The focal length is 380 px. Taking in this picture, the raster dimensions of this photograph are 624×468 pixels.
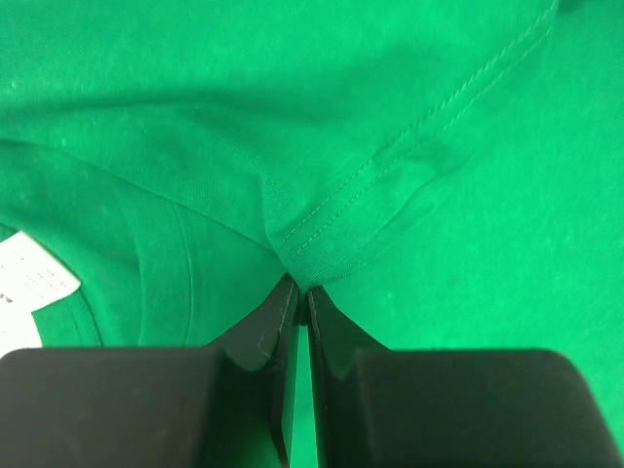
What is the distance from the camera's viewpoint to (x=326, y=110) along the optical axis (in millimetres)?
133

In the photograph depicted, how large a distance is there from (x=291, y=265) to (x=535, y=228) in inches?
4.02

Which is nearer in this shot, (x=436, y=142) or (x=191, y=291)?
(x=436, y=142)

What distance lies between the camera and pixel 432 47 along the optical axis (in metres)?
0.123

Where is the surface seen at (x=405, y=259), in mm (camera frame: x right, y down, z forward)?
(42, 9, 160)

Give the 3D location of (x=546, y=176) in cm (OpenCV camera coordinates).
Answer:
(9.6, -2.4, 14.9)

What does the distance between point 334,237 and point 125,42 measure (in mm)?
94

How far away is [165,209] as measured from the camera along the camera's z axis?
14.9 centimetres

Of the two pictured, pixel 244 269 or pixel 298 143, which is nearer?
pixel 298 143

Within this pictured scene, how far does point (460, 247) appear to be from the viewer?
15.9cm

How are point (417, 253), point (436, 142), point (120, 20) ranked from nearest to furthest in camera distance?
point (120, 20) < point (436, 142) < point (417, 253)

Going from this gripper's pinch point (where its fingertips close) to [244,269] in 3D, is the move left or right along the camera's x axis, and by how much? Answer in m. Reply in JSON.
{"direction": "left", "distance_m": 0.023}

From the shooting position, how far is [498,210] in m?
0.154

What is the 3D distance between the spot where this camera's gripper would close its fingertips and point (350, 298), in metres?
0.028

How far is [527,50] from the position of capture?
0.130 meters

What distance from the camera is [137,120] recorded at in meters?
0.134

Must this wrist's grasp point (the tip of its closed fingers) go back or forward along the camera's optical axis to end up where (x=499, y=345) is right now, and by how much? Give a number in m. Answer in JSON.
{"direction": "forward", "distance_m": 0.026}

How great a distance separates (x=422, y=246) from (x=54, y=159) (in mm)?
147

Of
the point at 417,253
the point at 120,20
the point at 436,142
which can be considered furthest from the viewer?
the point at 417,253

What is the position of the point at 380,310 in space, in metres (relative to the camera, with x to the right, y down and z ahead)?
(0.033, 0.032, 0.167)

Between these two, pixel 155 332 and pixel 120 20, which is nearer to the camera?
pixel 120 20

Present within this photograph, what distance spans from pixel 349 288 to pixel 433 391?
0.132m

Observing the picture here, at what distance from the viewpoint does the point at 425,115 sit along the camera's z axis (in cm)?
13.3

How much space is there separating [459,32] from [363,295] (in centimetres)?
10.3

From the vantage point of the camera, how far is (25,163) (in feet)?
0.458

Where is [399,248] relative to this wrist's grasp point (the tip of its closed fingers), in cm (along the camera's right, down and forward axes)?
(4.1, -1.4, 0.9)

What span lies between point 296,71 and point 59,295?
0.430 feet
